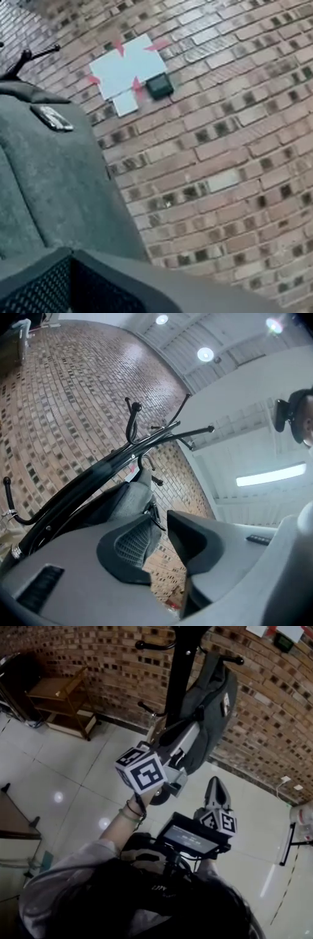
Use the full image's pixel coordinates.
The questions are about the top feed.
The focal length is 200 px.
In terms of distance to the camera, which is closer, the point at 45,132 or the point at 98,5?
the point at 45,132

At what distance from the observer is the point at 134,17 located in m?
0.877

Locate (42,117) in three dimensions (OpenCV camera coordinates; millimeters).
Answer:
(-152, -55, 238)

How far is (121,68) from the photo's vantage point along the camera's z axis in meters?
0.867

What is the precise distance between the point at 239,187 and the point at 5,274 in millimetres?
836

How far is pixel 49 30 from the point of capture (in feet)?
3.020

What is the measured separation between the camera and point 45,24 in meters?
0.925

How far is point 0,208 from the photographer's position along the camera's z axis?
138mm

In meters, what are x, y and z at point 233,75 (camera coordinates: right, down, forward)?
(0.331, -0.322, 0.827)

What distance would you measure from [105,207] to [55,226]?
8.9cm

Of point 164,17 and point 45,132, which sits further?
point 164,17

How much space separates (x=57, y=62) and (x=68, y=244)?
103.3 cm

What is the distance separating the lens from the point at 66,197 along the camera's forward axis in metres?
0.193

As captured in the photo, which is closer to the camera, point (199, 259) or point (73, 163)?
point (73, 163)

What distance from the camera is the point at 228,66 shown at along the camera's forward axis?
0.831 meters

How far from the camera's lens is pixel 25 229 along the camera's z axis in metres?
0.146

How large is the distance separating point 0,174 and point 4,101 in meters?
0.107
